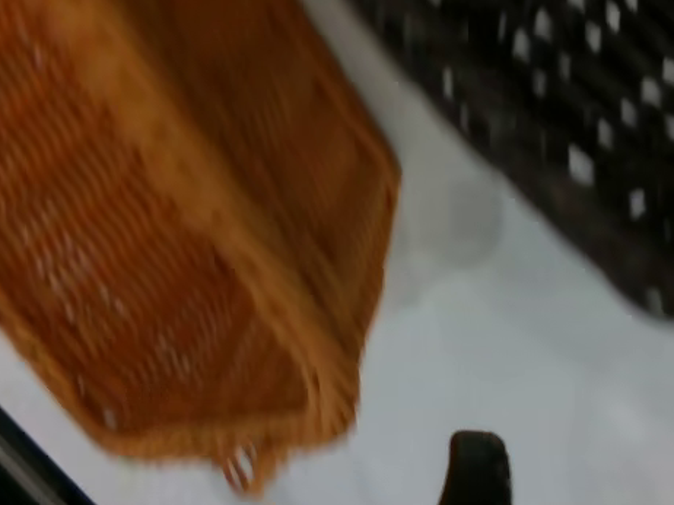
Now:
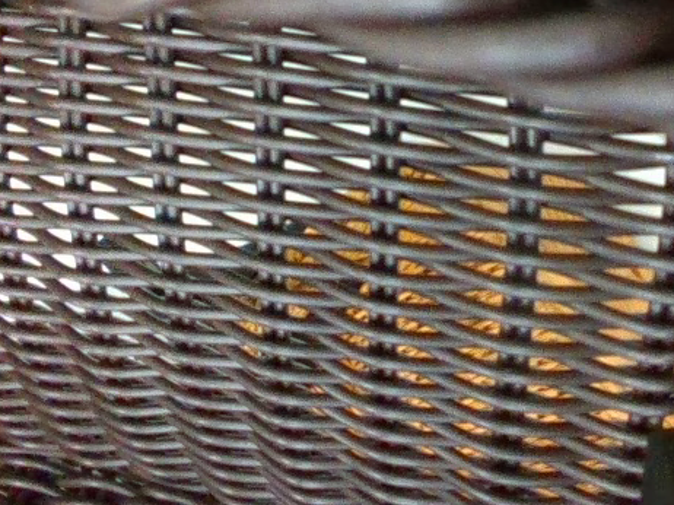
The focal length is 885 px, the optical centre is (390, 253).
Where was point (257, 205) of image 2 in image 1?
out of view
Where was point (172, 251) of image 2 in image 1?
out of view
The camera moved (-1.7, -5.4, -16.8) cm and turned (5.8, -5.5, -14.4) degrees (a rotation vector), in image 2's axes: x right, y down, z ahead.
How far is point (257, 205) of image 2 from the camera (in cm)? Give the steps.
In image 1: out of view, so can't triangulate
Depth ≈ 18.6 cm
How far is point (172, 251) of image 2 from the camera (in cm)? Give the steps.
In image 1: out of view, so can't triangulate
Depth ≈ 19.8 cm
